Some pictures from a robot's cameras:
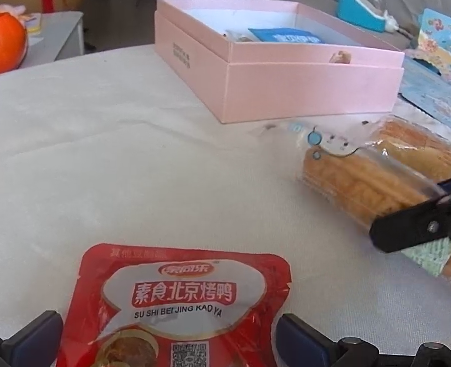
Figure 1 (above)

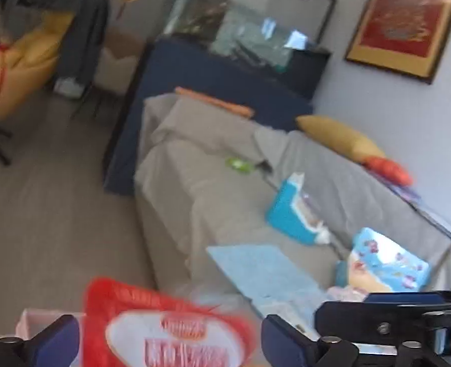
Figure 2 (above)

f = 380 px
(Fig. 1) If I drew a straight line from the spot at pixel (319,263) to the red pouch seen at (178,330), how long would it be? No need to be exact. 9 cm
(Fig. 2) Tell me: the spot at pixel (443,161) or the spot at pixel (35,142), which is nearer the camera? The spot at pixel (443,161)
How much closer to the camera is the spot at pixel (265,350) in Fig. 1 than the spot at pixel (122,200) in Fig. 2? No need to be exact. 183 cm
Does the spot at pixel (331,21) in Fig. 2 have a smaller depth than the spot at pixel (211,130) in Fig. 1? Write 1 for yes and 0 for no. 0
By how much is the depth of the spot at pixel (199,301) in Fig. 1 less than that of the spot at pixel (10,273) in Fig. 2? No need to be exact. 90 cm
